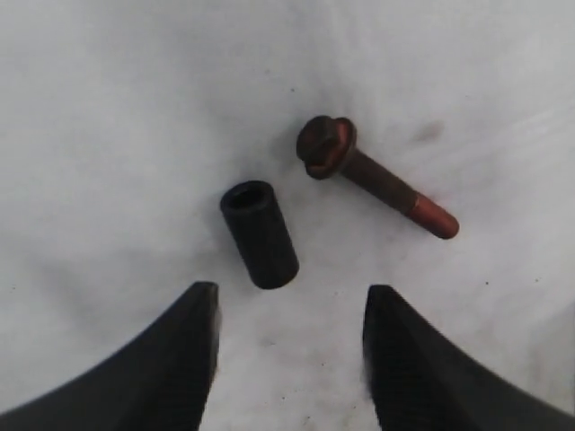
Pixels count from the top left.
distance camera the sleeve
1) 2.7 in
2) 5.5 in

2)

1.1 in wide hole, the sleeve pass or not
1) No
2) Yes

2)

